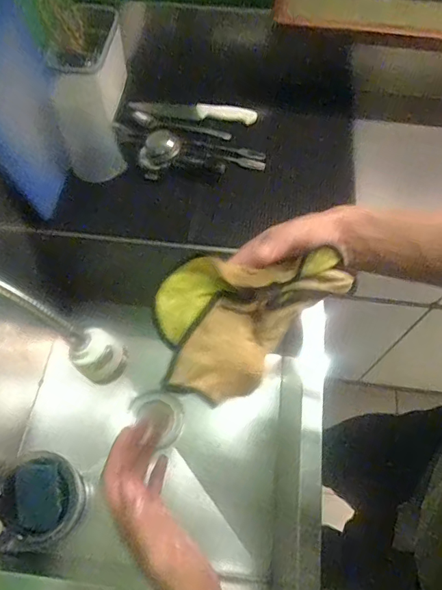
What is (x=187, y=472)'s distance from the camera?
84.1cm

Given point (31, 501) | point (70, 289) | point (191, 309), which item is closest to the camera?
point (191, 309)

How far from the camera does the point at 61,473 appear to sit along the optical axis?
2.535 feet

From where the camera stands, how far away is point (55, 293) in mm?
898

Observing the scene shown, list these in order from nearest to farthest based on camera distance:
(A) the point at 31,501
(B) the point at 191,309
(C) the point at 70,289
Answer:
(B) the point at 191,309 < (A) the point at 31,501 < (C) the point at 70,289

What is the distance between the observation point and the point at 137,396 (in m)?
0.909

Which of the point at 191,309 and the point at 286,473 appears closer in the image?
the point at 191,309

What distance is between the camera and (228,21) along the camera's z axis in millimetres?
873

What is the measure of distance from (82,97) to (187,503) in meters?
0.755

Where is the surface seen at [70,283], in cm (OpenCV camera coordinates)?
(-30.4, -2.4, 87.8)

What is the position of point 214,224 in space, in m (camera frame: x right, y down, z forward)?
(-0.013, -0.140, 0.858)

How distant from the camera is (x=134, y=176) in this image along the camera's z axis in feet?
2.731

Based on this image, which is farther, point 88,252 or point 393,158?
point 393,158

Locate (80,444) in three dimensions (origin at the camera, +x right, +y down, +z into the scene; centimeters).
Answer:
(-28.4, 30.2, 87.5)

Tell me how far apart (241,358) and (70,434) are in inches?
24.87

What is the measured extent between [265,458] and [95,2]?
0.986m

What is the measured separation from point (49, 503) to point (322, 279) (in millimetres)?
649

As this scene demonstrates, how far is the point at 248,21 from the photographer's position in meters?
0.859

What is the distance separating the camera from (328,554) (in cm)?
67.9

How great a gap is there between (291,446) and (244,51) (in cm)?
87.1

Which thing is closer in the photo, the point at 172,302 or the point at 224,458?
the point at 172,302

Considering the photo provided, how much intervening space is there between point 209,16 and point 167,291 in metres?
0.733

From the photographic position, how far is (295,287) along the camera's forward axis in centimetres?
39.9
